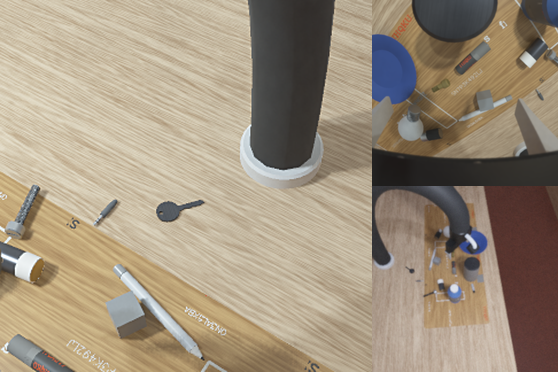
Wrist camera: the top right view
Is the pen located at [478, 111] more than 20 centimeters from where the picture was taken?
Yes.
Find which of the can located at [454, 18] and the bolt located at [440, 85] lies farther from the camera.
bolt
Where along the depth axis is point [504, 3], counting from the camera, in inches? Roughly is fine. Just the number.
7
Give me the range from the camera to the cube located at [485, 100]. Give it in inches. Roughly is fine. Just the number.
10
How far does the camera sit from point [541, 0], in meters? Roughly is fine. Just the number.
0.13
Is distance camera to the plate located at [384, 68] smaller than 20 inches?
Yes.
